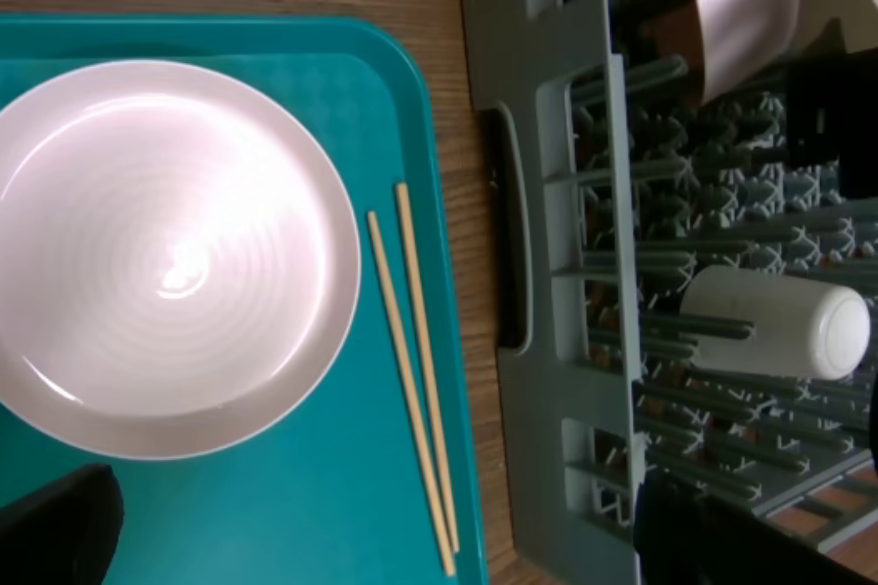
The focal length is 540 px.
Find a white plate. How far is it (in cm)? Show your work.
Position in the image: (147, 239)
Edge pixels: (146, 62), (146, 457)
Size in pixels = 457 - 62 = 395 px
Actual size ~ 17.9 cm
Distance = focal length * actual size / size in pixels = 540 * 17.9 / 395 = 24.5 cm
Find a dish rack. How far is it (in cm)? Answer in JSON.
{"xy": [653, 192], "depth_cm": 38.9}
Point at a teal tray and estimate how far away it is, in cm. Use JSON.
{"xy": [287, 517], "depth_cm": 30.6}
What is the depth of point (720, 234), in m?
0.407
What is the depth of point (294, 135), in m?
0.271
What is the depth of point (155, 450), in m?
0.252
